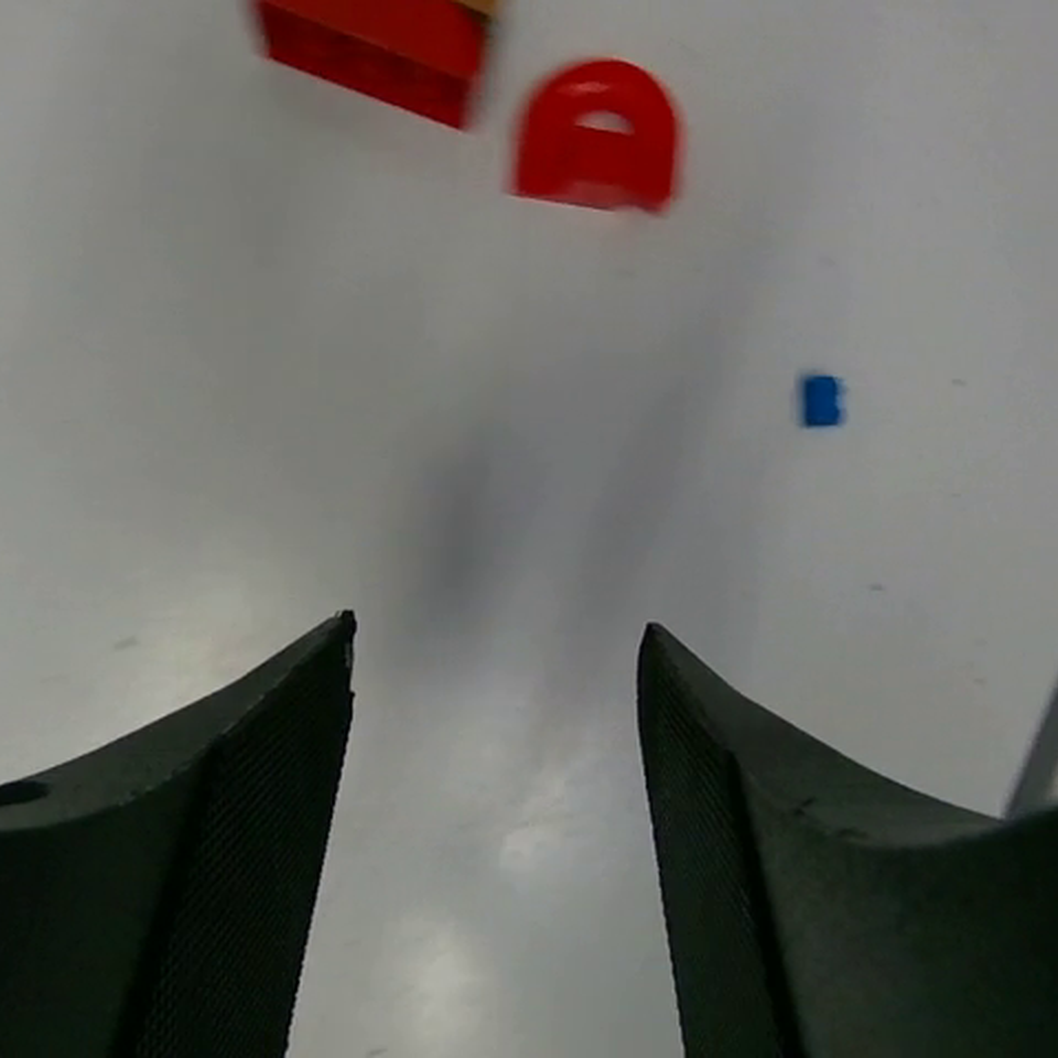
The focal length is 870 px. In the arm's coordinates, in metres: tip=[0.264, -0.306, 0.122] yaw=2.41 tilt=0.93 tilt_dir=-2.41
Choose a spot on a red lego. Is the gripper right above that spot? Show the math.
Red lego: pixel (408, 54)
Going straight down, the gripper lands at: (456, 608)
Offset right in the picture: about -0.017 m
Offset up in the picture: about 0.147 m
Picture right, in the arm's axes = (cos(yaw), sin(yaw)) = (cos(2.41), sin(2.41)) = (-0.744, 0.668)
Picture up, in the arm's axes = (-sin(yaw), cos(yaw)) = (-0.668, -0.744)
Move = offset right * picture right + offset up * picture up = -0.017 * (-0.744, 0.668) + 0.147 * (-0.668, -0.744) = (-0.086, -0.121) m
Target = tip + move = (0.264, -0.306) + (-0.086, -0.121) = (0.178, -0.427) m
Distance to move = sqrt((-0.086)^2 + (-0.121)^2) = 0.148 m
Lined up (within 0.02 m)? 0.148 >= 0.02, so no
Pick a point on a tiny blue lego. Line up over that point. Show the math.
Tiny blue lego: pixel (821, 391)
Going straight down, the gripper lands at: (456, 608)
Offset right in the picture: about 0.114 m
Offset up in the picture: about 0.069 m
Picture right, in the arm's axes = (cos(yaw), sin(yaw)) = (cos(2.41), sin(2.41)) = (-0.744, 0.668)
Picture up, in the arm's axes = (-sin(yaw), cos(yaw)) = (-0.668, -0.744)
Move = offset right * picture right + offset up * picture up = 0.114 * (-0.744, 0.668) + 0.069 * (-0.668, -0.744) = (-0.131, 0.025) m
Target = tip + move = (0.264, -0.306) + (-0.131, 0.025) = (0.133, -0.281) m
Distance to move = sqrt((-0.131)^2 + 0.025^2) = 0.133 m
Lined up before moving (within 0.02 m)? 0.133 >= 0.02, so no
